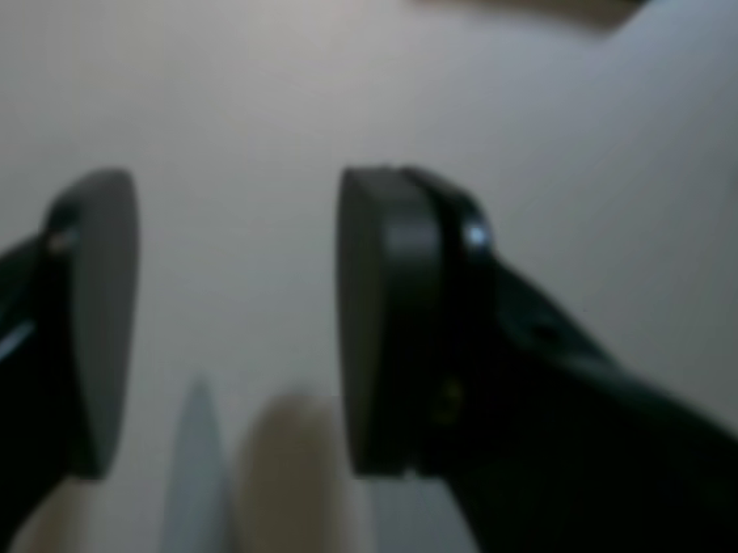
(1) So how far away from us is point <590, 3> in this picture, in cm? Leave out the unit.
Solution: 14.8
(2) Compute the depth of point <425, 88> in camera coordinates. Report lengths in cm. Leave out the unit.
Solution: 14.7
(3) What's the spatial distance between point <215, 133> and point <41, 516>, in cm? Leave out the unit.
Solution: 8.6
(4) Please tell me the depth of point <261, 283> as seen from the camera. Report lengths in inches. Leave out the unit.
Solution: 5.5
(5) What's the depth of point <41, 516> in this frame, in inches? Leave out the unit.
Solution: 5.3
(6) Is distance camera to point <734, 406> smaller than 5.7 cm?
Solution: No
